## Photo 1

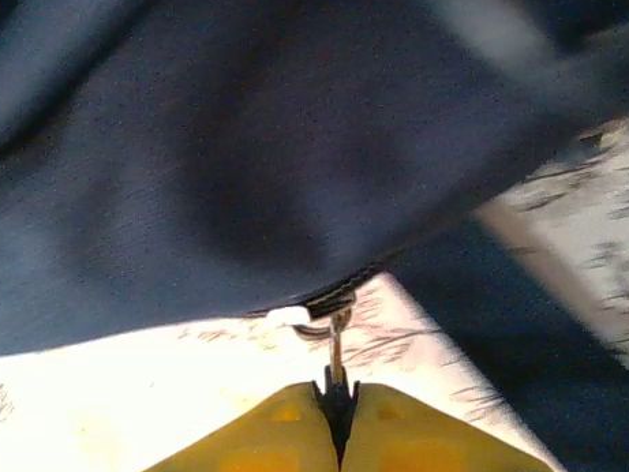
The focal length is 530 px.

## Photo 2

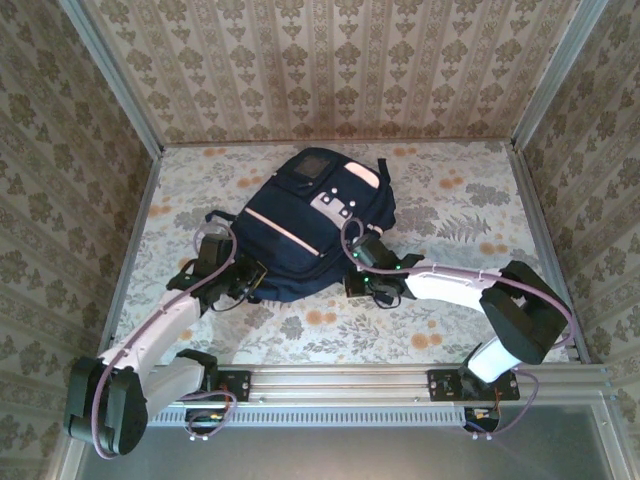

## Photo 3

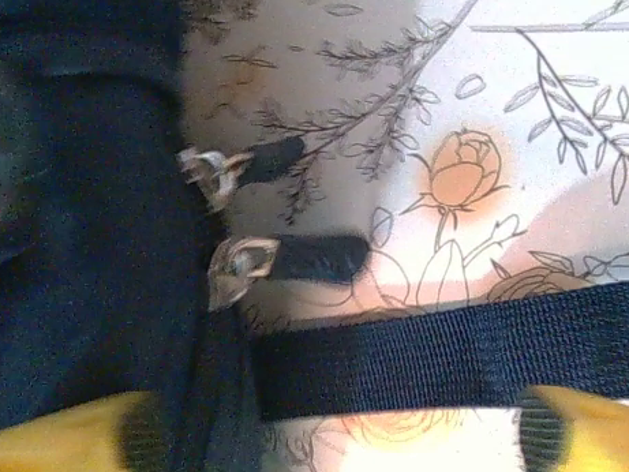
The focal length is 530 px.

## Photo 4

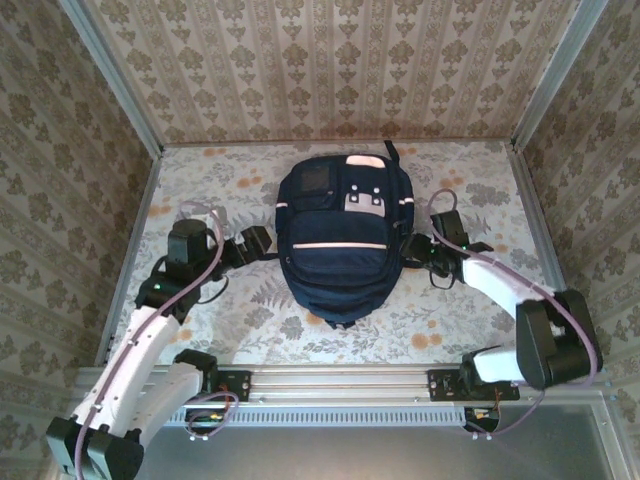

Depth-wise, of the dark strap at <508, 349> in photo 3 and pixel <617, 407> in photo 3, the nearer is pixel <617, 407> in photo 3.
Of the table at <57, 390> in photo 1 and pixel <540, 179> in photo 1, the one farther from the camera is the table at <57, 390> in photo 1.
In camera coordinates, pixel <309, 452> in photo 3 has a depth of 15 cm.
